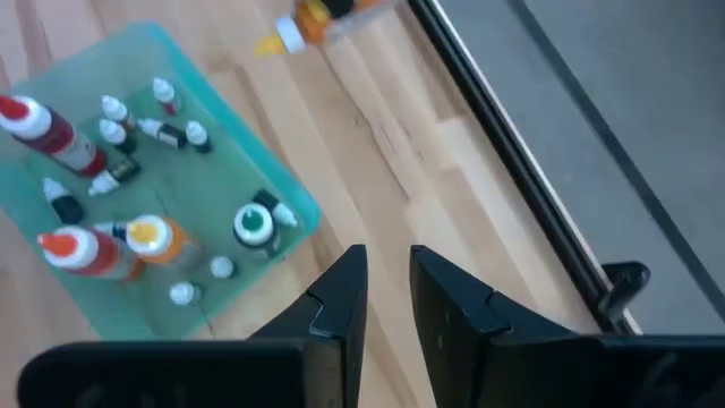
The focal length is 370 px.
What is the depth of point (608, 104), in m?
1.612
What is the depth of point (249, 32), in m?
0.428
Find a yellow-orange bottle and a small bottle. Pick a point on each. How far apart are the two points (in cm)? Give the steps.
Yellow-orange bottle: pixel (160, 241), depth ≈ 26.1 cm
Small bottle: pixel (82, 251), depth ≈ 25.1 cm
Difference across the image ≈ 5.0 cm
Depth difference = 26.1 - 25.1 = 1.0 cm
Total distance = √(difference across the image² + depth difference²) = √(5.0² + 1.0²) = 5.1 cm
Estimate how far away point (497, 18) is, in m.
1.641
